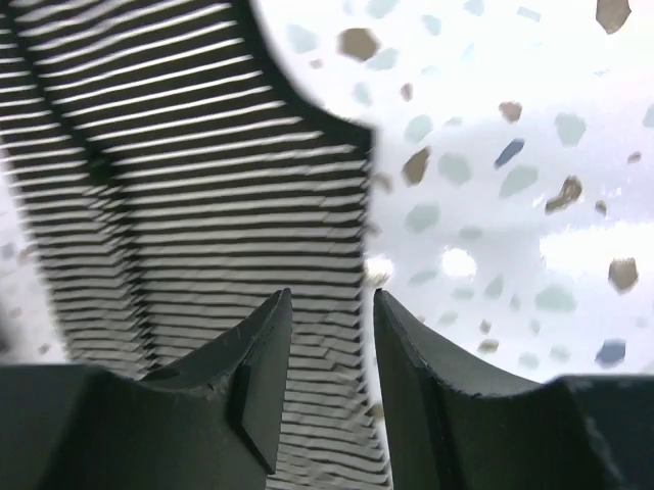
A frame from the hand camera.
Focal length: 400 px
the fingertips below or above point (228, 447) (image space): above
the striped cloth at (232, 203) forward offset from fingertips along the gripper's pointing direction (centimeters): 10.9
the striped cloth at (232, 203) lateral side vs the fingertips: left
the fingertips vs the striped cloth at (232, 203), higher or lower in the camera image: lower
